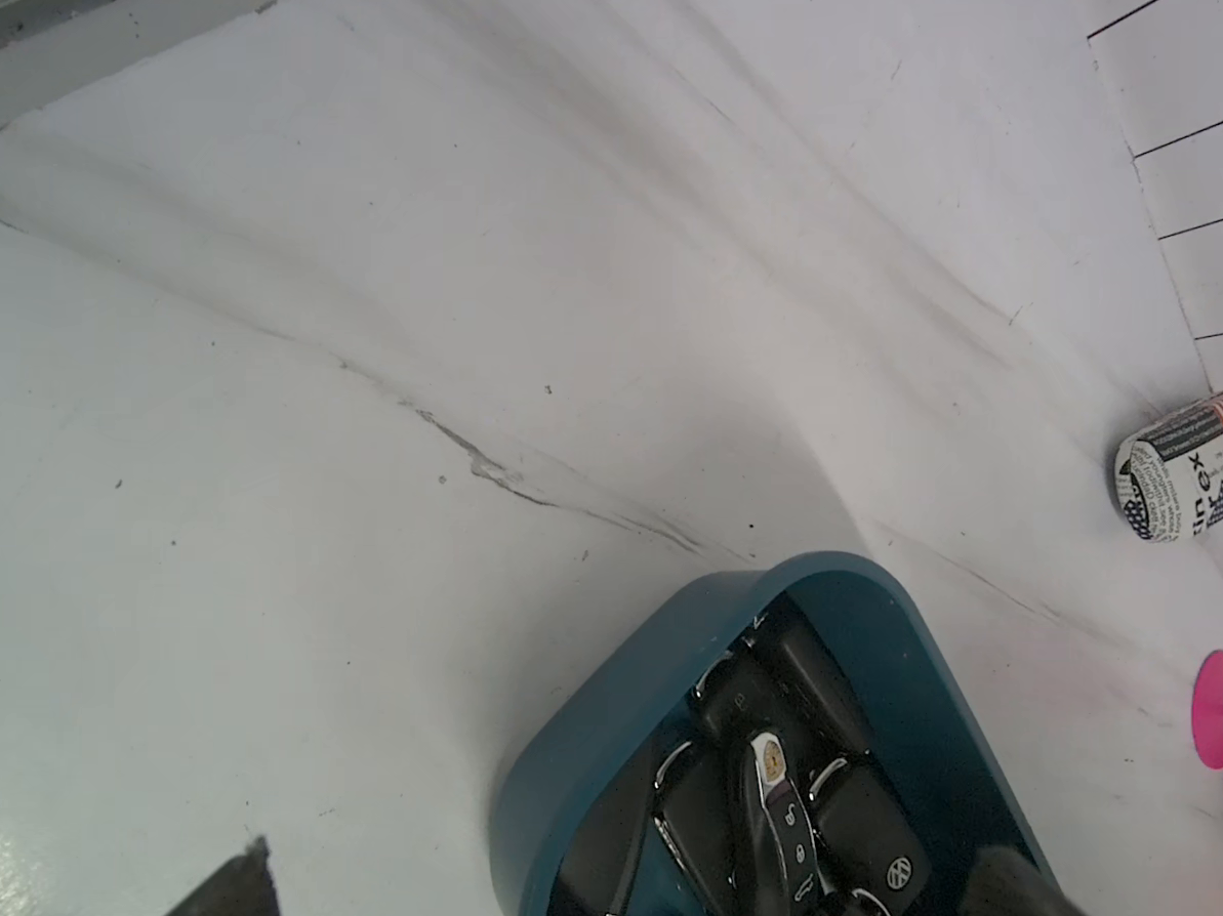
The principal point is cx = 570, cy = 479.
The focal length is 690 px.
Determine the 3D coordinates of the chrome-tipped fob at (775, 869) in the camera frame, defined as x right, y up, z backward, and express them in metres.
[0.057, -0.121, -0.236]
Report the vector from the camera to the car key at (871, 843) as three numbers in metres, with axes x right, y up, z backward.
[0.101, -0.126, -0.264]
